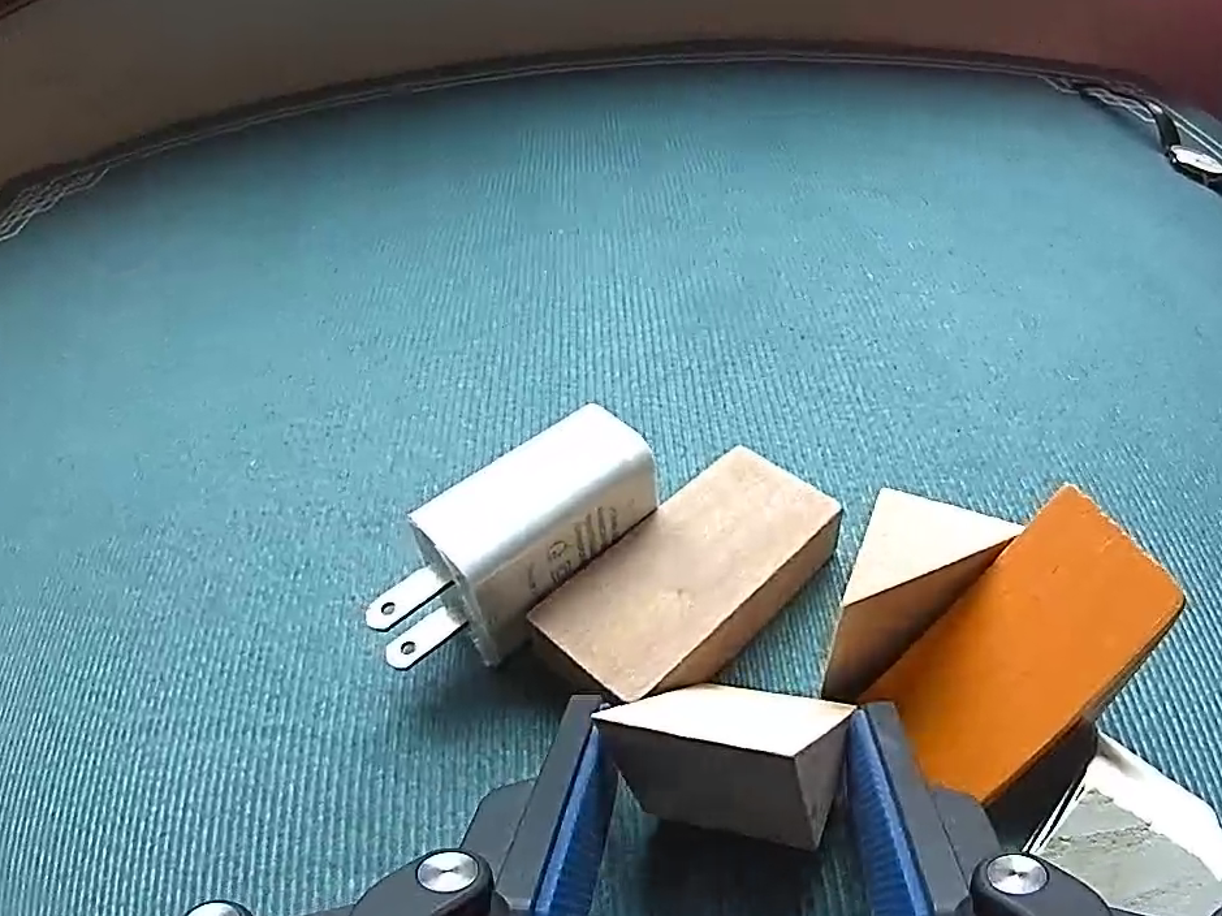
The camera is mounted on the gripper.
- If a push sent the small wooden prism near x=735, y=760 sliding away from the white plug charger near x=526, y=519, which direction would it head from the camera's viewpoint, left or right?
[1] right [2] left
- 1
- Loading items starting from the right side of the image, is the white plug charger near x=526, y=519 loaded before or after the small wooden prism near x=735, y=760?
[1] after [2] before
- 1
